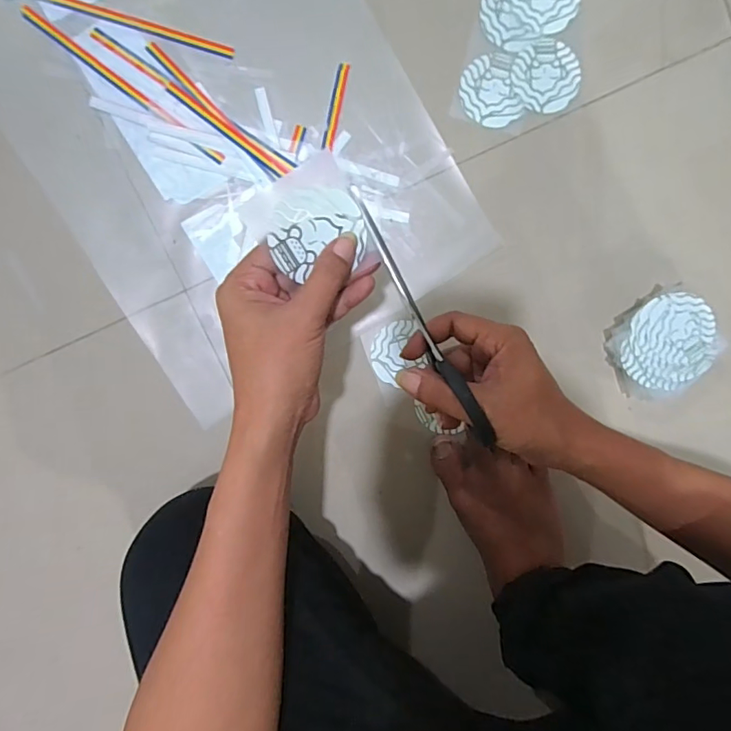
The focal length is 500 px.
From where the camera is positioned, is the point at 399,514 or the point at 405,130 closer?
the point at 405,130

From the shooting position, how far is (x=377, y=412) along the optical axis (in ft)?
1.70

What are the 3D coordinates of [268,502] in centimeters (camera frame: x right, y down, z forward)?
(-6.4, 8.9, 32.8)

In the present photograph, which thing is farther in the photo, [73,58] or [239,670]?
[73,58]

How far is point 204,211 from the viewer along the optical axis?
1.588 feet

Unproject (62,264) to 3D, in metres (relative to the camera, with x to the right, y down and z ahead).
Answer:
(-0.301, -0.100, 0.492)

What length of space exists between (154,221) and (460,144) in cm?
30.9

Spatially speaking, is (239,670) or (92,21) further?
(92,21)

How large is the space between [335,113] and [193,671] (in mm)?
469

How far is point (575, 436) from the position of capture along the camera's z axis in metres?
0.35

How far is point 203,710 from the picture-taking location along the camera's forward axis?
0.30 metres

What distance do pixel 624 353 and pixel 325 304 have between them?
1.076 ft

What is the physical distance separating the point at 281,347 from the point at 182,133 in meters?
0.29

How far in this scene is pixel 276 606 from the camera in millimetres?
336

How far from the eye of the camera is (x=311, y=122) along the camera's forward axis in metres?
0.48

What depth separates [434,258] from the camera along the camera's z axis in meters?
0.50

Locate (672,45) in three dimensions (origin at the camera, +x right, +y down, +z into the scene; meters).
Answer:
(0.297, -0.309, 0.479)

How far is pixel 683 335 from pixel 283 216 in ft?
1.33

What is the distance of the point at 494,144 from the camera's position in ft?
1.60

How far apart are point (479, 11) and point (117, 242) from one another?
41.4 centimetres

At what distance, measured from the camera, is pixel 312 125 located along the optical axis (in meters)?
0.48
